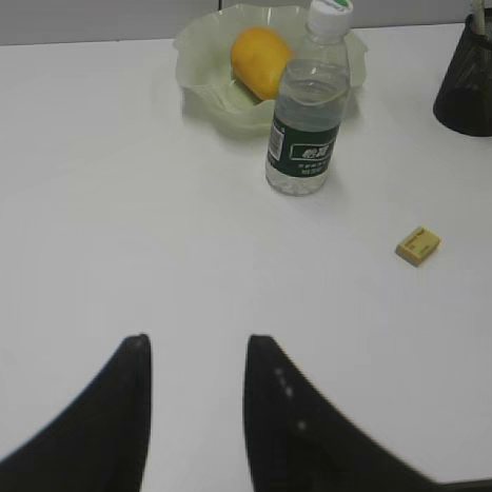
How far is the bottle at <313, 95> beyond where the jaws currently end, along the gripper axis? 0.33m
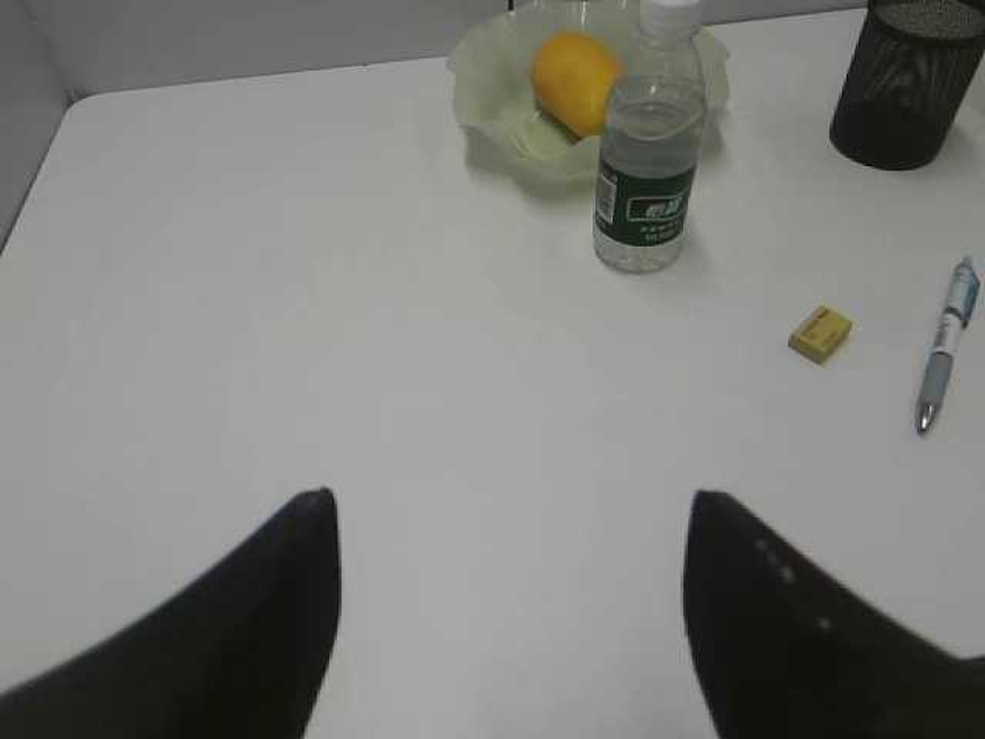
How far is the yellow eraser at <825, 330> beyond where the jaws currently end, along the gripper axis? 0.32m
